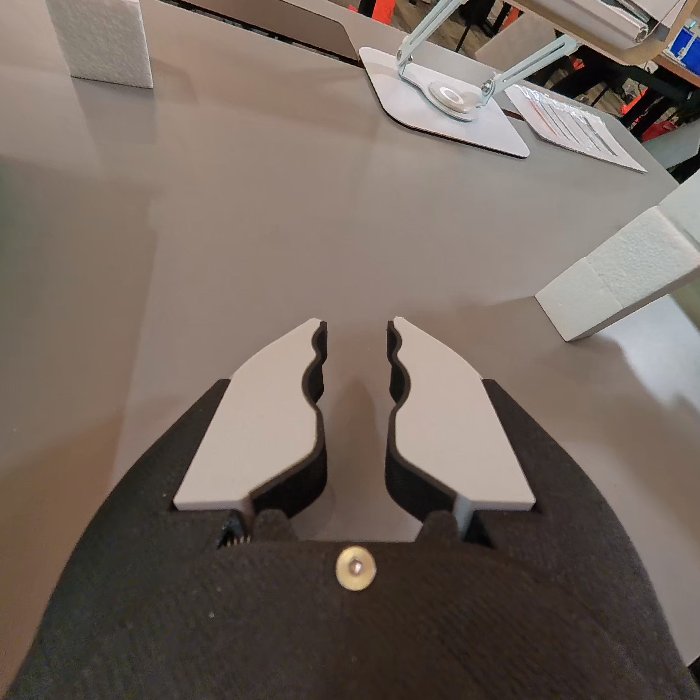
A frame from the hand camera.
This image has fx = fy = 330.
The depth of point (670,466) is 23.9cm.
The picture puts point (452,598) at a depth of 4.7cm.
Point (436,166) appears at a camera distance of 33.9cm.
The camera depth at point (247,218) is 21.9cm.
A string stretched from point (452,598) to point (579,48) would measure 325.4cm.
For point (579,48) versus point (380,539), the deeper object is point (579,48).
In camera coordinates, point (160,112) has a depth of 24.0cm.
